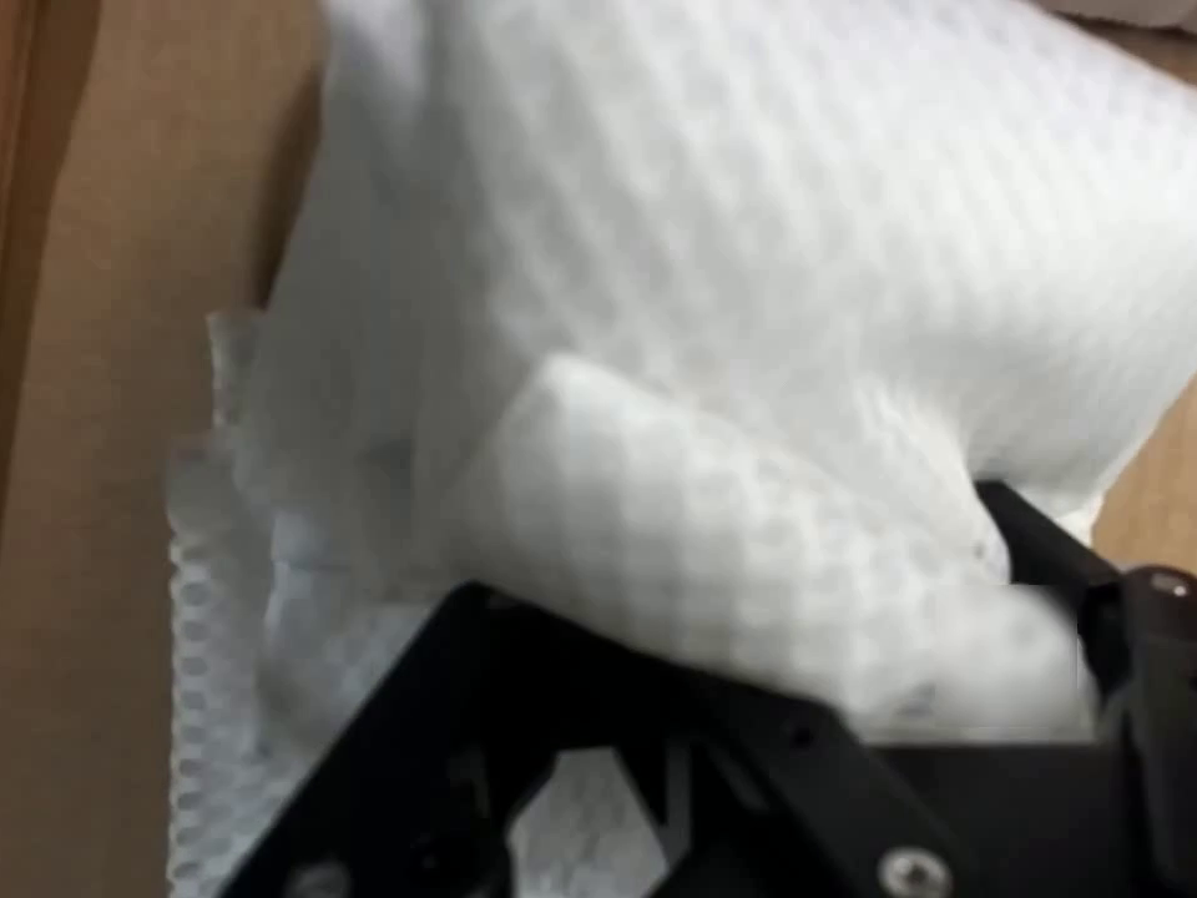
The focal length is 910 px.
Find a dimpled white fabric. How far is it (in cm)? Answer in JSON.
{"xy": [758, 266], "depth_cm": 10.5}
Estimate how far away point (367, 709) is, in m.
0.098
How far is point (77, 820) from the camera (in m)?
0.185
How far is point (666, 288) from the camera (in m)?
0.103
